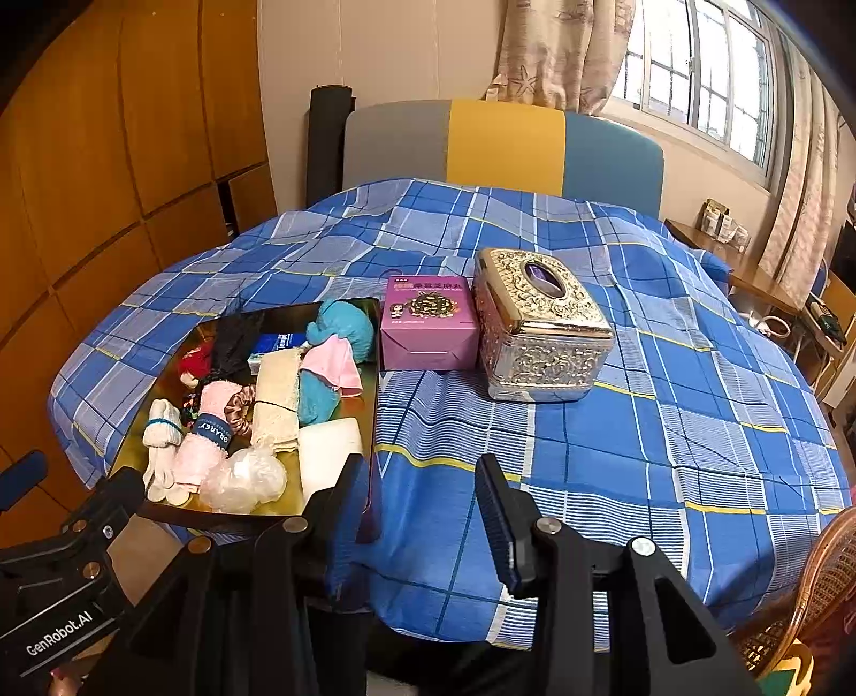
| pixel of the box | <430, 326> |
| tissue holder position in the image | <541, 326> |
